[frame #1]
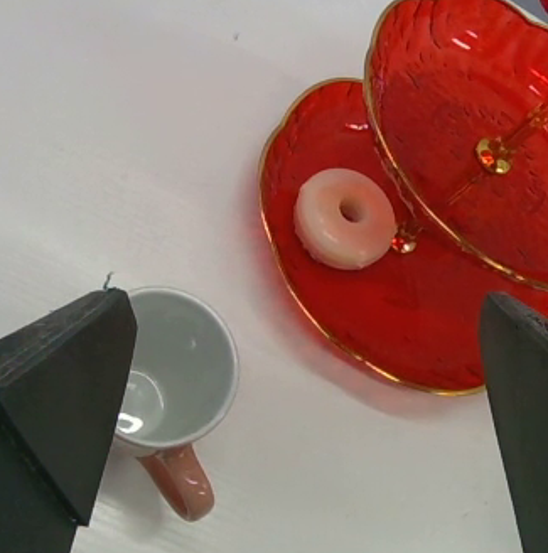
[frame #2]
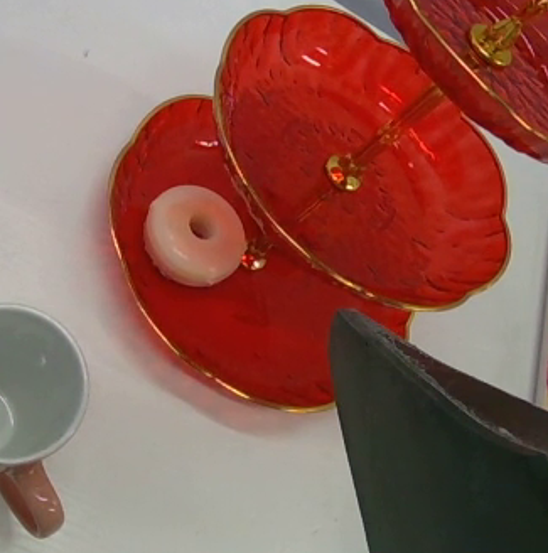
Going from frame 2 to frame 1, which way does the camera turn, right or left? left
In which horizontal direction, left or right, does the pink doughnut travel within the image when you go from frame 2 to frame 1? right
